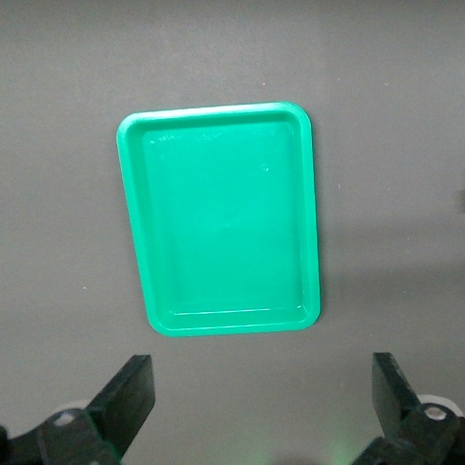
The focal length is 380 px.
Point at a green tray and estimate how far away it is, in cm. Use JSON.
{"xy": [219, 183], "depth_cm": 54.4}
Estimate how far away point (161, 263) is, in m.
0.570
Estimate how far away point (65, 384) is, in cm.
63.4
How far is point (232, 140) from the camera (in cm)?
52.9
